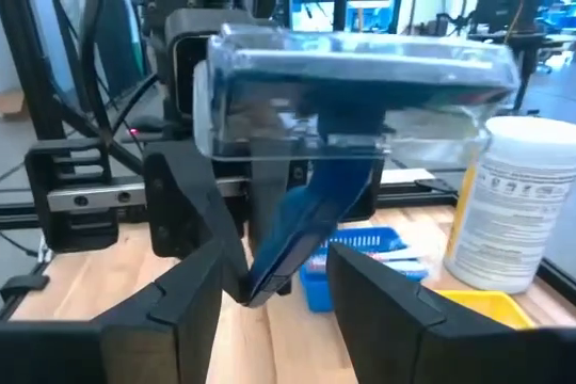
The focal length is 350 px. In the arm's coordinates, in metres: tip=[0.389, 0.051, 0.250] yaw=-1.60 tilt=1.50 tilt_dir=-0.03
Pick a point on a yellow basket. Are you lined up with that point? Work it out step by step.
Yellow basket: pixel (493, 304)
Going straight down, the gripper lands at: (283, 260)
Error right in the image ≈ 0.249 m
Error up in the image ≈ 0.201 m (as if seen from straight overhead; perspective puts the point's pixel below the landing spot)
Image right, in the arm's axes = (cos(yaw), sin(yaw)) = (cos(-1.60), sin(-1.60)) = (-0.029, -1.000)
Image up, in the arm's axes = (-sin(yaw), cos(yaw)) = (1.000, -0.029)
Move = error right × image right + error up × image up = 0.249 × (-0.029, -1.000) + 0.201 × (1.000, -0.029) = (0.194, -0.255) m
Goal = tip + move = (0.389, 0.051) + (0.194, -0.255) = (0.583, -0.204) m
Distance to move = √(0.194² + (-0.255)²) = 0.320 m
Lined up (within 0.02 m)? 0.320 ≥ 0.02, so no
